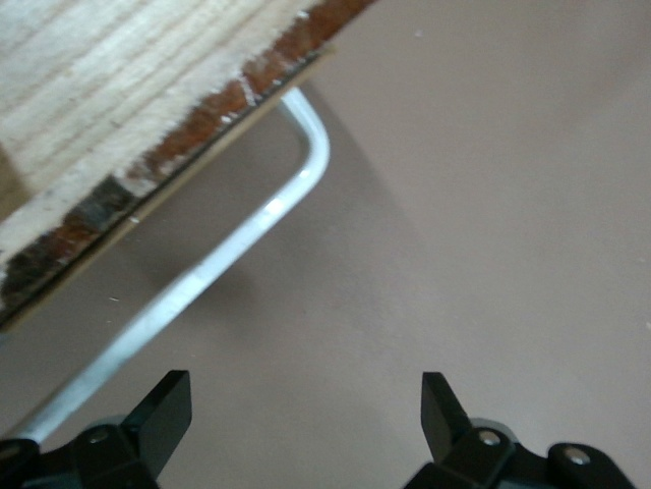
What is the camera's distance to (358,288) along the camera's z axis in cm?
30.0

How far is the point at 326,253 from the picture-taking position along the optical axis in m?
0.289

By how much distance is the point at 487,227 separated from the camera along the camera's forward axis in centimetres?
33.2

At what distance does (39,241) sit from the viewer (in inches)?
3.61

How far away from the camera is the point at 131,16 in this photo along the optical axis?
0.137 metres

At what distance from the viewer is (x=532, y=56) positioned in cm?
33.1

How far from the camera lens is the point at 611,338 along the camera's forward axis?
0.391m

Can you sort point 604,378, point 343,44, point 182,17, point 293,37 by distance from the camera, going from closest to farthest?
point 293,37, point 182,17, point 343,44, point 604,378

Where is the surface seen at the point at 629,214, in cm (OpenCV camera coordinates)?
(29.6, -3.4, 38.4)

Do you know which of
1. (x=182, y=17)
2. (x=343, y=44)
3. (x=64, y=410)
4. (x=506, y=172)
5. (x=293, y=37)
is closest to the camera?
(x=293, y=37)

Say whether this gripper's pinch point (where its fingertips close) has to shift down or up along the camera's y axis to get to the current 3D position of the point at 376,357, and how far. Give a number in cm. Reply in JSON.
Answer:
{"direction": "down", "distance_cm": 2.3}

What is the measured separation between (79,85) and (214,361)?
191 mm

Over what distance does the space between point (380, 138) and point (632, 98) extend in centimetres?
26.8

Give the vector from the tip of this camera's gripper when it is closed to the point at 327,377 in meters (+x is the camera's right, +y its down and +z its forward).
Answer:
(0.009, 0.035, 0.134)

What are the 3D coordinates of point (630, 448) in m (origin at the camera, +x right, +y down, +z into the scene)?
(0.317, 0.210, 0.413)

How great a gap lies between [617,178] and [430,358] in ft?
0.835

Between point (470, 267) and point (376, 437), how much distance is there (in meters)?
0.159

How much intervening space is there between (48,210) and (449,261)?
0.925 feet

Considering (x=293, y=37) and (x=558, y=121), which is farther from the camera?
(x=558, y=121)

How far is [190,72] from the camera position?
143mm

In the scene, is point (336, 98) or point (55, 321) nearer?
point (55, 321)

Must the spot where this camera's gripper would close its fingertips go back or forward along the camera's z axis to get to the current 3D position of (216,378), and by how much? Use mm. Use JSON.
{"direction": "forward", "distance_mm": 107}

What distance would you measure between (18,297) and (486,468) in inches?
4.69

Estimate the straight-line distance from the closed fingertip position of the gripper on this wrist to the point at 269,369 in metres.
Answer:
0.125

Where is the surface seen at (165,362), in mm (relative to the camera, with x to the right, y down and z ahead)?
(-109, 75, 261)

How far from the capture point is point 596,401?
1.285ft
